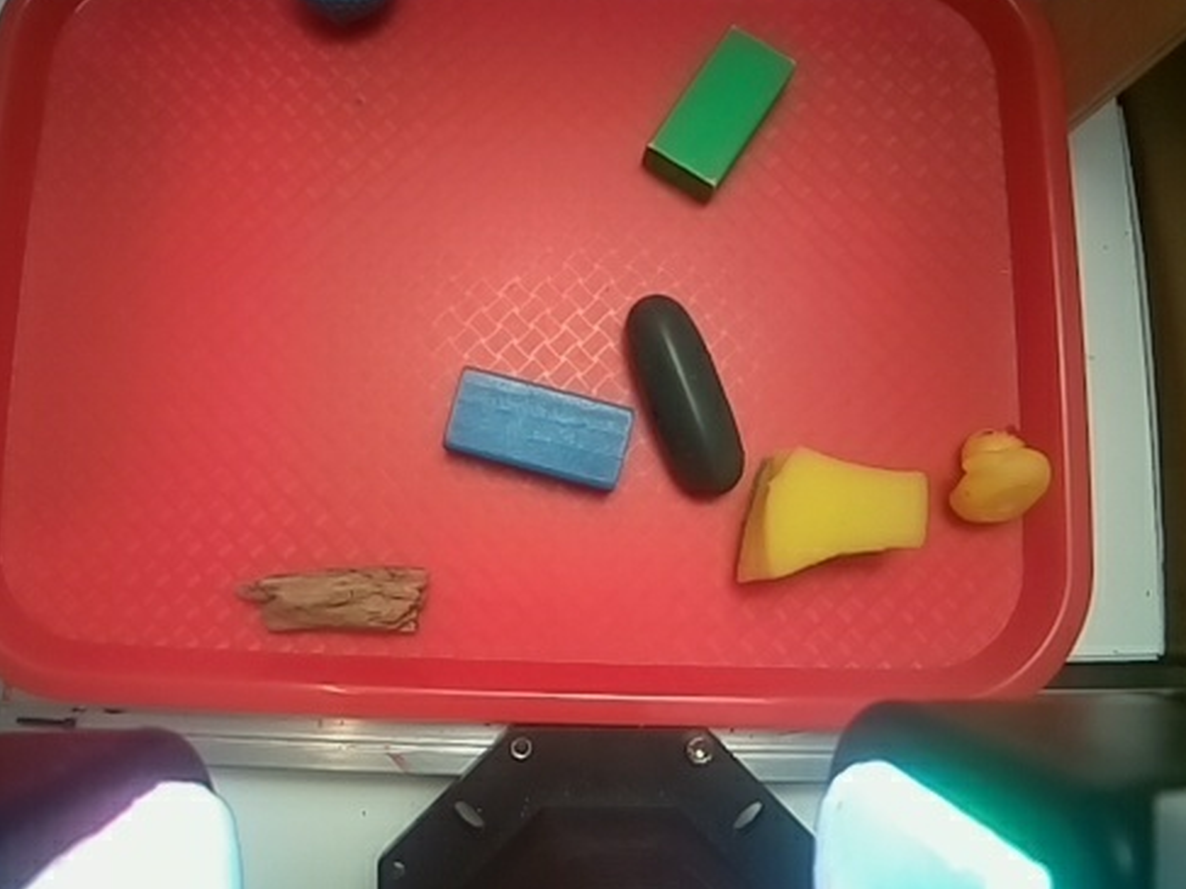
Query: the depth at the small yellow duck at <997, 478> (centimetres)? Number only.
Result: 27.4
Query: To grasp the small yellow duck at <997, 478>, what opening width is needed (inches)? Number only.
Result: 1.2
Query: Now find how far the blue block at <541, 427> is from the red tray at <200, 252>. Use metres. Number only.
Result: 0.146
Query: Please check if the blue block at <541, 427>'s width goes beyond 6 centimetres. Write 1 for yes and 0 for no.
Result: 0
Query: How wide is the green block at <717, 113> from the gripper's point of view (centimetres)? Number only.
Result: 3.0
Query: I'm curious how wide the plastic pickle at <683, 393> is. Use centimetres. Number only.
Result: 2.6
